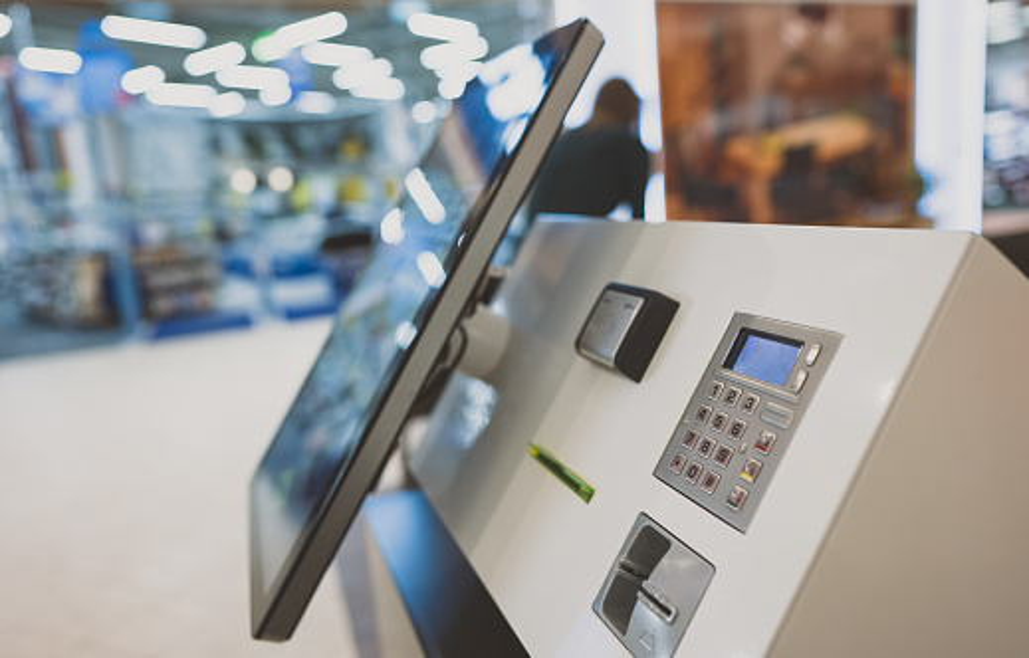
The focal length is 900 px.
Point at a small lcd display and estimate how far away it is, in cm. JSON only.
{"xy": [764, 355], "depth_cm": 63.9}
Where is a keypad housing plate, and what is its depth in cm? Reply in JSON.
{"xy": [746, 417], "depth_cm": 62.6}
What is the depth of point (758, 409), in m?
0.621
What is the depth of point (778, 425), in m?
0.604
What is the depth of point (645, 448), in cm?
69.6
